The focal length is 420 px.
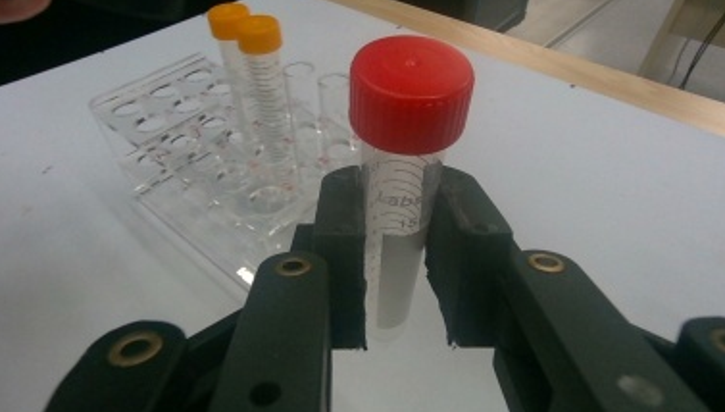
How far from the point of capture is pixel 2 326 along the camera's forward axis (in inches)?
8.70

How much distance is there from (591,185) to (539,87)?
130mm

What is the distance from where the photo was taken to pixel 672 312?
224mm

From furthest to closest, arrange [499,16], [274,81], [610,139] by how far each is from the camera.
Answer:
[499,16], [610,139], [274,81]

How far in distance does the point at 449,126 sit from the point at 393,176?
0.012 meters

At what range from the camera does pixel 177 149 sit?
217mm

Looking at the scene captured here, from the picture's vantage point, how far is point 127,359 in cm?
5.4

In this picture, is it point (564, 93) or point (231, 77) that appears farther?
point (564, 93)

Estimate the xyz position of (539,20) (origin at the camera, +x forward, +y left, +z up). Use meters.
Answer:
(2.163, -0.923, 0.969)

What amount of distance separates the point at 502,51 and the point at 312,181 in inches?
14.74

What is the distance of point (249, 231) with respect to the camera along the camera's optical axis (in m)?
0.183

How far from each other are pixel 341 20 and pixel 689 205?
387mm

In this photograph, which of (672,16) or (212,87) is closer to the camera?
(212,87)

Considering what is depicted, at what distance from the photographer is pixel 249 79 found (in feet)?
0.705

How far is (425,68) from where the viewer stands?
63 millimetres

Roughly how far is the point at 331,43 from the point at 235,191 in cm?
30.2

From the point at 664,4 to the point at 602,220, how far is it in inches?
110.65

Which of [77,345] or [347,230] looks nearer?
[347,230]

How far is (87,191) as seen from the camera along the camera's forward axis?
0.292m

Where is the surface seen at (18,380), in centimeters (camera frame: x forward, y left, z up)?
(20.1, 16.6, -8.4)

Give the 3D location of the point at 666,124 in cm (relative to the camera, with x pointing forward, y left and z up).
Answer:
(34.4, -25.3, 6.8)

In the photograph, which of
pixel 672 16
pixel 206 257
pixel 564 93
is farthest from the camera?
pixel 672 16

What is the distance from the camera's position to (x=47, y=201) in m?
0.286
